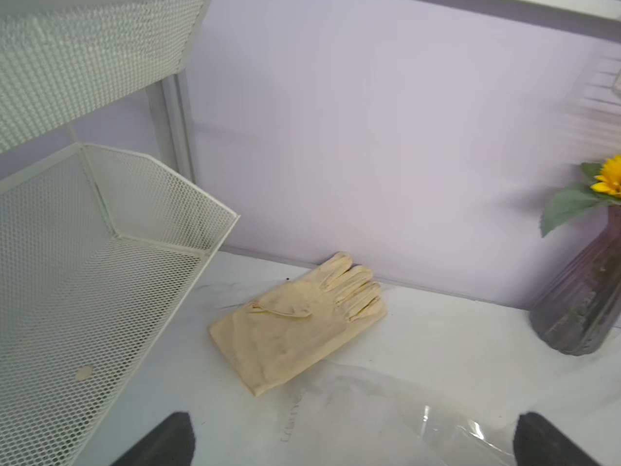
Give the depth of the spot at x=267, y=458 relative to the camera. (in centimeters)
33.2 centimeters
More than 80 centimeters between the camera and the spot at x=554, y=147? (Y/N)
N
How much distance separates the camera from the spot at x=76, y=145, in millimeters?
281 millimeters
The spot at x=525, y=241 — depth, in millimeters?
436 millimeters
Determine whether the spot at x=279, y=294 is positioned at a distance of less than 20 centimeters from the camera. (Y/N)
N
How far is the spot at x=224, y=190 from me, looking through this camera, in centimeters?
53.8 centimeters
